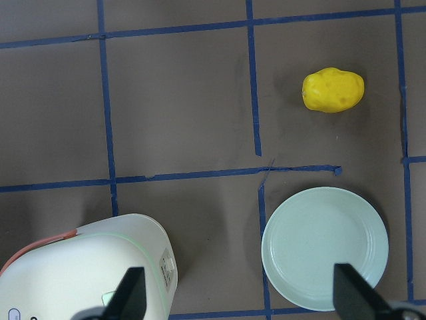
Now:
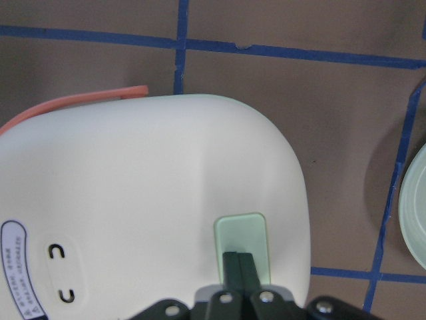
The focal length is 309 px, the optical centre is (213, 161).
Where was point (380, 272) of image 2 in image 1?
[271, 308]
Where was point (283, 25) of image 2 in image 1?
[171, 161]
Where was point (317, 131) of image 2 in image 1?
[205, 220]
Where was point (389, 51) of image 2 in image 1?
[238, 165]
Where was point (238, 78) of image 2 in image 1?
[150, 195]
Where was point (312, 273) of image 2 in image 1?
[224, 316]
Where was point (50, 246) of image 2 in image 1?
[31, 317]
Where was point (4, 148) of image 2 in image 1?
[8, 275]
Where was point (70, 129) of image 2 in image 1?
[36, 262]
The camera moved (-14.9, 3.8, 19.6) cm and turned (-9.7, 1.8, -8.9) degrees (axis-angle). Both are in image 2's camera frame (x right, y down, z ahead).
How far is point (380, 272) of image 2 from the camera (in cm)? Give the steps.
Match in image 1: (271, 308)
Lens distortion: small
Without the rotation = (271, 308) rotated by (9.7, -1.8, 8.9) degrees = (240, 254)
Parallax in x = 240 − 380 = -140 px
Pixels from centre = 240 − 213 = 27 px
Depth = (focal length × move right − pixels from centre × move ahead) / parallax = (309 × (-14.9) − 27 × 19.6) / (-140) = (-4604.1 − 529.2) / (-140) = -5133.3 / (-140) = 36.7 cm
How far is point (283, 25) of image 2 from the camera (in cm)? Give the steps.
Match in image 1: (171, 161)
Lens distortion: small
Without the rotation = (171, 161) rotated by (9.7, -1.8, 8.9) degrees = (165, 101)
Parallax in x = 165 − 283 = -118 px
Pixels from centre = 165 − 213 = -48 px
Depth = (focal length × move right − pixels from centre × move ahead) / parallax = (309 × (-14.9) − (-48) × 19.6) / (-118) = (-4604.1 − (-940.8)) / (-118) = -3663.3 / (-118) = 31.0 cm
